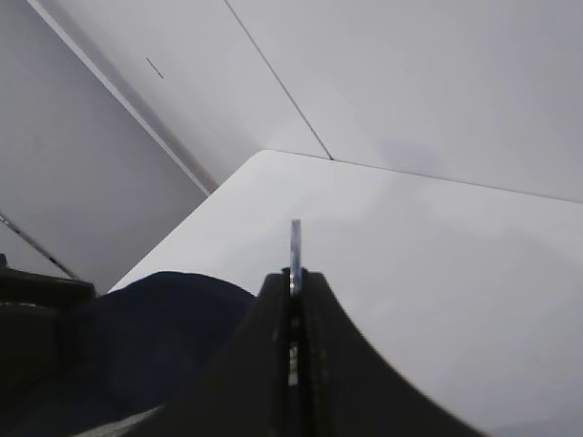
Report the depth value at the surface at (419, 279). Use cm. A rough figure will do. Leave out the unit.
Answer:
38
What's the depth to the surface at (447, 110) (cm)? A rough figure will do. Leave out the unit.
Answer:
38
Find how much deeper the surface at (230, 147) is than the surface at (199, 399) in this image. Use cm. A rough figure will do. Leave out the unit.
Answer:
80
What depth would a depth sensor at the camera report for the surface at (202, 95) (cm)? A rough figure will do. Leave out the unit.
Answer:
76
